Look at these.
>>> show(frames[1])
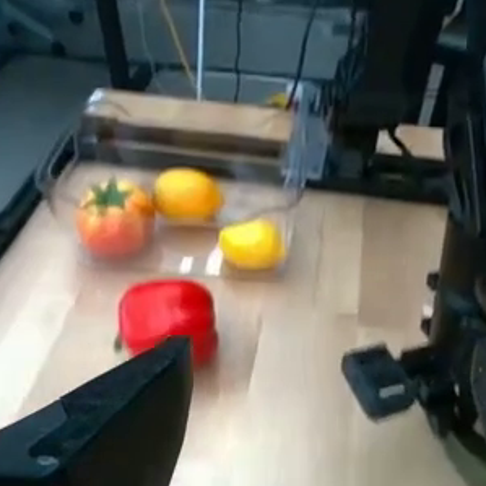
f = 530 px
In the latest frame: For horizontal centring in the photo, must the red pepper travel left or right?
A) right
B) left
A) right
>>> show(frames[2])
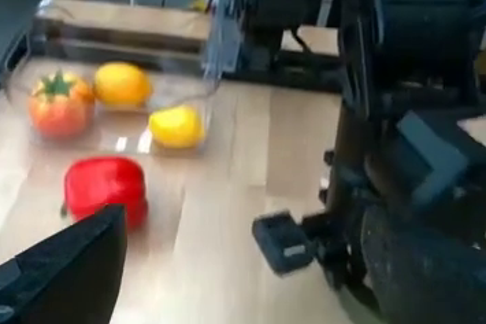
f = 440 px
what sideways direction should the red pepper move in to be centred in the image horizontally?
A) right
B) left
A) right
